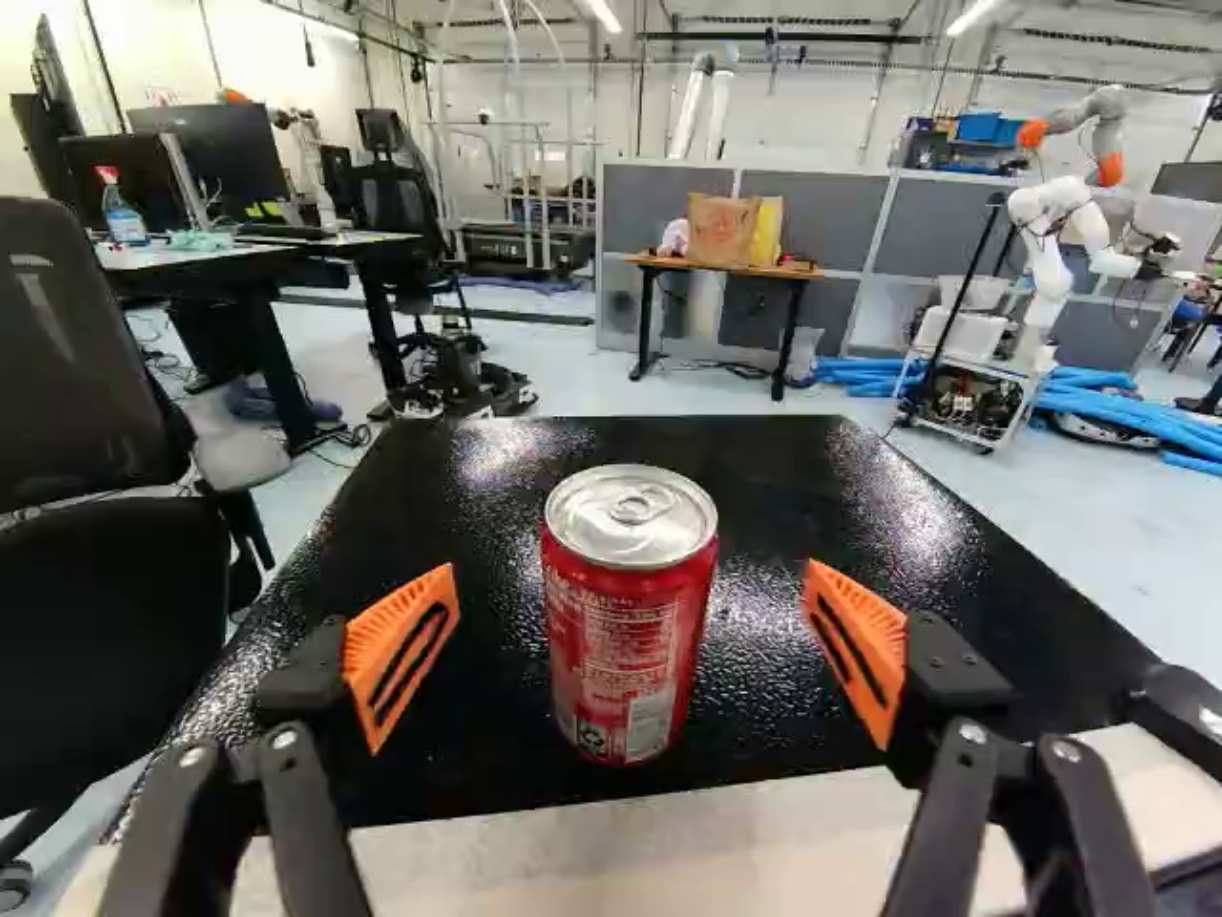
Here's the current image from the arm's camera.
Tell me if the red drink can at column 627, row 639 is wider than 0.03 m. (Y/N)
Y.
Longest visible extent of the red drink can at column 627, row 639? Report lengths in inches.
It comes to about 4.5 in.
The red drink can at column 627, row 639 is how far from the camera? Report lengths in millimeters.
Looks like 143 mm.
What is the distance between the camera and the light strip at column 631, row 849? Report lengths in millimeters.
Roughly 150 mm from the viewpoint.
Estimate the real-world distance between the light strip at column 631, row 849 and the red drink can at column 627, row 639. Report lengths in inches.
They're about 2.9 in apart.
